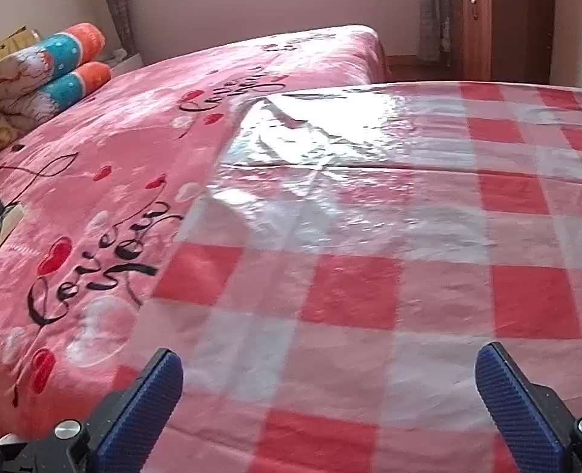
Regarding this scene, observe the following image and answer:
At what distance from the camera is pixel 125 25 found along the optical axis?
2393mm

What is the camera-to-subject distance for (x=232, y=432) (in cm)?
17.0

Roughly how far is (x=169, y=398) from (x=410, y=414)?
11.5 cm

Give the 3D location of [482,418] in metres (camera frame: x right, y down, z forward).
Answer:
(0.090, 0.088, 0.145)

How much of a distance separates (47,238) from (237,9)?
242.1cm

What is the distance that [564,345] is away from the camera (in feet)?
0.519

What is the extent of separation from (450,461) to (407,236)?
15.3cm

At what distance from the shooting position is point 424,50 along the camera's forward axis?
224.2 centimetres

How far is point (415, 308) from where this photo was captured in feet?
0.665

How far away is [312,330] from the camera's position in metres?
0.207

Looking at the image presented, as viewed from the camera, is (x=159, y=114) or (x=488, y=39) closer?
(x=159, y=114)

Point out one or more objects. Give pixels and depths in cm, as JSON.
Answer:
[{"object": "red-and-white checked plastic sheet", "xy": [455, 287], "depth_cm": 20.7}]

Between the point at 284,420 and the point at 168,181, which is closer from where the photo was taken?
the point at 284,420

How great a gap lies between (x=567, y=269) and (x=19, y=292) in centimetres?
68.5

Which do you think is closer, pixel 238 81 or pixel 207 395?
pixel 207 395

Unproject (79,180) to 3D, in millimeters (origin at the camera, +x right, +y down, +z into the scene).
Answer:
(-484, -128, 743)

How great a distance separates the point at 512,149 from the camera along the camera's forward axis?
30.4 cm

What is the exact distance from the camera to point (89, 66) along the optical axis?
1711 millimetres
